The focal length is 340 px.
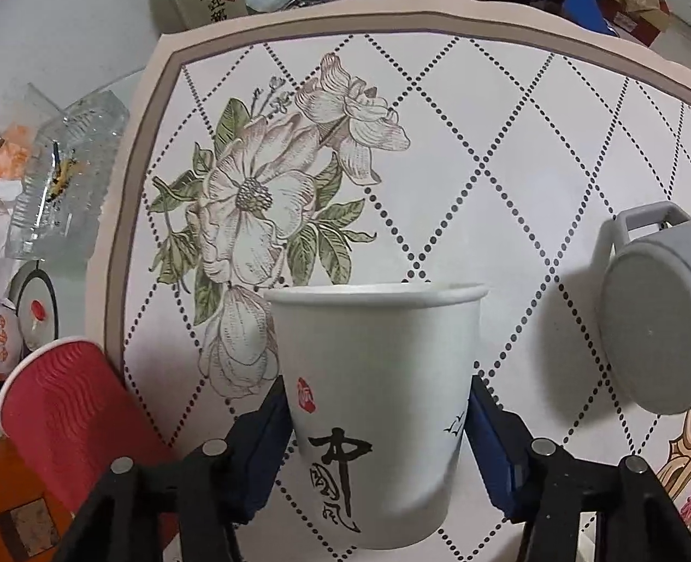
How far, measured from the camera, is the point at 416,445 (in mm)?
84

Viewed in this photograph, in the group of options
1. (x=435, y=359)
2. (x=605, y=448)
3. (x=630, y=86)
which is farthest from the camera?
(x=630, y=86)

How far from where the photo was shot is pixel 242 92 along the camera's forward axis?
0.616ft

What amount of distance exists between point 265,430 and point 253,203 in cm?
12.4

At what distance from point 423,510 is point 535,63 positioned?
0.254 meters

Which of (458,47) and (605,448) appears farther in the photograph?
(458,47)

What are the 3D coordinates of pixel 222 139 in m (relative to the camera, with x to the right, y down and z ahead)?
(-0.077, -0.087, 0.184)

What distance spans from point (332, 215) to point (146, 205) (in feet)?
0.415

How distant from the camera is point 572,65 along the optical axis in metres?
0.159

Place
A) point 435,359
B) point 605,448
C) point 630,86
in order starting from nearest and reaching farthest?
point 435,359
point 605,448
point 630,86

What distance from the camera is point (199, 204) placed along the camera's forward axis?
0.180m

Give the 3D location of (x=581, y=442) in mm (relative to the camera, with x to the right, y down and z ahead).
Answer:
(124, 86, 131)

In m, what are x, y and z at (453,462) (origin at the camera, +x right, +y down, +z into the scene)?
(0.034, 0.059, 0.094)

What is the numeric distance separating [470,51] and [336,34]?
9.0 cm

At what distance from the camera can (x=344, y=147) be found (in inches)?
6.73

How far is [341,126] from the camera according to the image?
173 millimetres

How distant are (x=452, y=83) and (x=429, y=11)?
0.252 feet

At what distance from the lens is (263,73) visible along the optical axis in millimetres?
188

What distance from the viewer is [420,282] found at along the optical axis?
0.156m

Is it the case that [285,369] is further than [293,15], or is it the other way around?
[293,15]

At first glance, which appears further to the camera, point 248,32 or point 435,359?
point 248,32

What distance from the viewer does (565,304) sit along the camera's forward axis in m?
0.143

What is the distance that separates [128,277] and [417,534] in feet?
0.680
